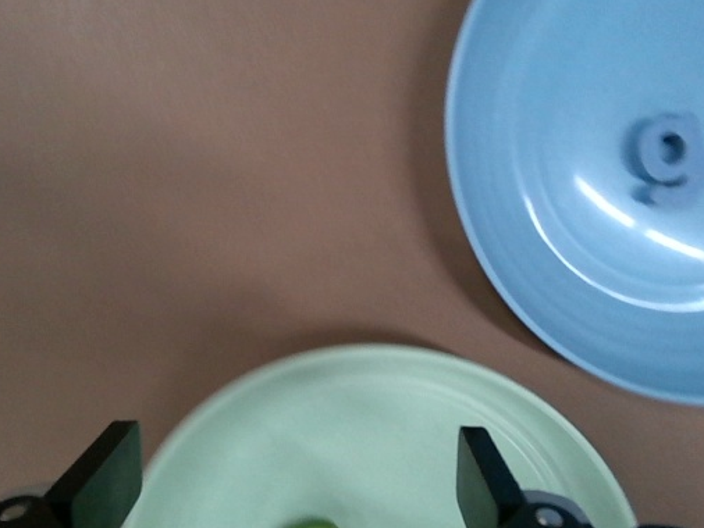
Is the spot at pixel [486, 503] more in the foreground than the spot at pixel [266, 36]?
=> yes
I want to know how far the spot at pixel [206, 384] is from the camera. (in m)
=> 0.222
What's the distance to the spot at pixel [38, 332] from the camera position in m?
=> 0.219
